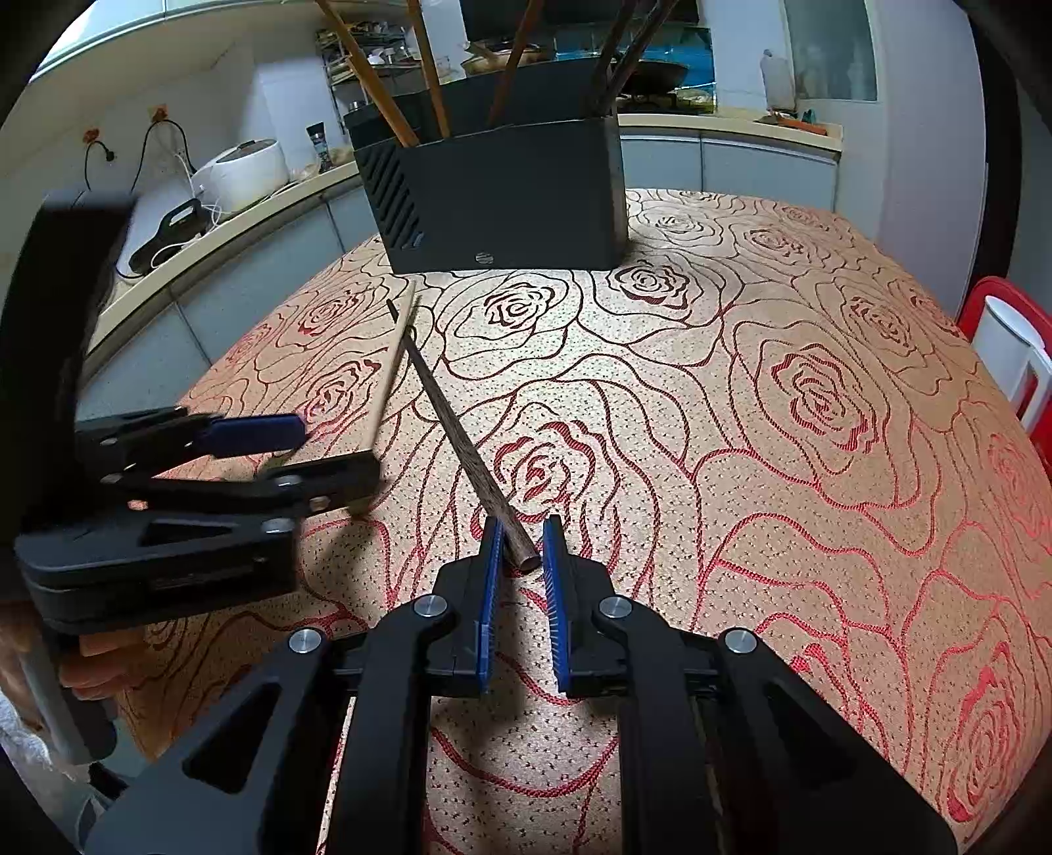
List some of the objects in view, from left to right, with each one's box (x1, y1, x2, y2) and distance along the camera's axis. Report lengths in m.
white rice cooker: [192, 139, 290, 218]; 0.733 m
light wooden chopstick: [360, 280, 416, 450]; 0.208 m
dark wooden chopstick: [387, 300, 540, 572]; 0.125 m

